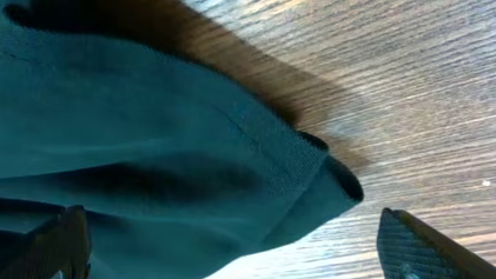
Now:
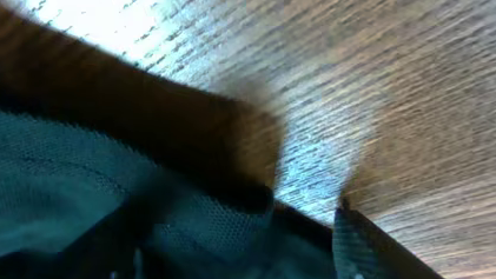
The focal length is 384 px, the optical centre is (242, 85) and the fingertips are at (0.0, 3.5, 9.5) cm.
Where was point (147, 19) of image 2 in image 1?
[272, 21]
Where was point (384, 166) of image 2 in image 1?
[391, 132]
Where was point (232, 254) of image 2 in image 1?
[298, 173]
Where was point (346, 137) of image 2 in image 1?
[373, 110]
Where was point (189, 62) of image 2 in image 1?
[290, 51]
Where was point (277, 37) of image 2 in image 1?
[348, 45]
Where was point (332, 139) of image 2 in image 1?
[364, 111]
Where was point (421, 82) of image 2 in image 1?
[423, 84]
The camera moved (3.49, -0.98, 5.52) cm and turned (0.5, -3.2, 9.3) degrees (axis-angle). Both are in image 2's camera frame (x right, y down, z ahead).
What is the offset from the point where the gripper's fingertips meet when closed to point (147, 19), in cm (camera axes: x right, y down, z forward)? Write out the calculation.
Match in image 1: (272, 21)
Lens distortion: small
Without the rotation = (272, 21) rotated by (-0.5, 3.2, -9.3) degrees = (283, 18)
Parallax in x = 283 - 147 = 136 px
Pixels from centre = 283 - 242 = 41 px
Depth = (focal length * move right - pixels from centre * move ahead) / parallax = (384 * 3.49 - 41 * 5.52) / 136 = (1340.16 - 226.32) / 136 = 1113.84 / 136 = 8.2 cm
Right of the camera = (x - centre x) * depth / focal length = (147 - 242) * 8.2 / 384 = -2.0 cm
Down from the camera = (y - centre y) * depth / focal length = (19 - 85) * 8.2 / 384 = -1.4 cm
From the fingertips = (right, down, depth) - fingertips = (-2.0, -1.4, 8.2) - (0.0, 3.5, 9.5) = (-2.0, -4.9, -1.3) cm
Between the fingers? no
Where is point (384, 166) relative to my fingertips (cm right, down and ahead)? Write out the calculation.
Match in image 1: (391, 132)
Lens distortion: small
Without the rotation = (391, 132) rotated by (-0.5, 3.2, -9.3) degrees = (422, 109)
Parallax in y = 109 - 166 = -57 px
Pixels from centre = 109 - 85 = 24 px
Depth = (focal length * move down - pixels from centre * move ahead) / parallax = (384 * (-0.98) - 24 * 5.52) / (-57) = (-376.32 - 132.48) / (-57) = -508.8 / (-57) = 8.9 cm
Right of the camera = (x - centre x) * depth / focal length = (384 - 242) * 8.9 / 384 = 3.3 cm
Down from the camera = (y - centre y) * depth / focal length = (166 - 85) * 8.9 / 384 = 1.9 cm
From the fingertips = (right, down, depth) - fingertips = (3.3, 1.9, 8.9) - (0.0, 3.5, 9.5) = (3.3, -1.6, -0.6) cm
Between the fingers? maybe
